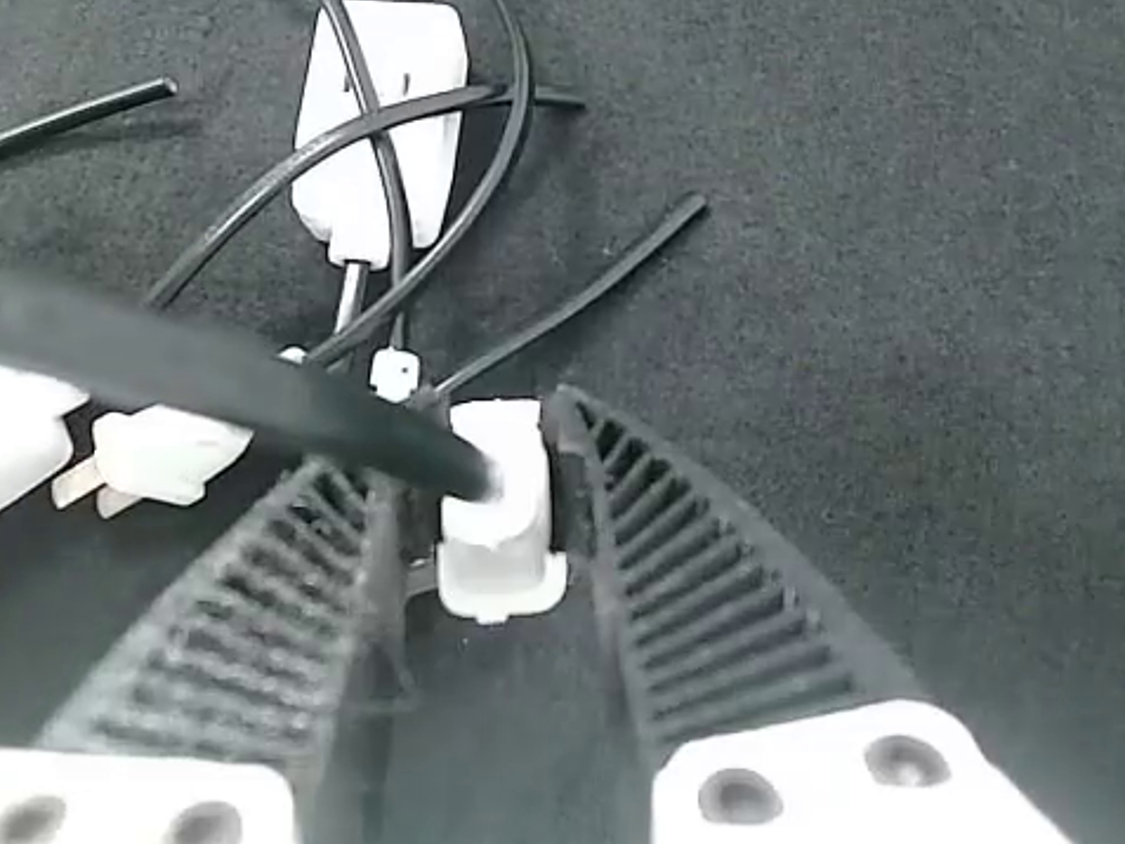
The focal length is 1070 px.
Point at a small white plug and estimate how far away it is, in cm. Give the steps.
Position in the image: (489, 536)
Endpoints: (442, 511), (550, 511)
Size in the image = 550 − 442 = 108 px
True size ≈ 1.2 cm
Depth = focal length × true size ÷ size in the image = 1070 × 1.2 ÷ 108 = 11.9 cm
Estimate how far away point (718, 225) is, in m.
0.23
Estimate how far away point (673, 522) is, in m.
0.10
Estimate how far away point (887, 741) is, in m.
0.08
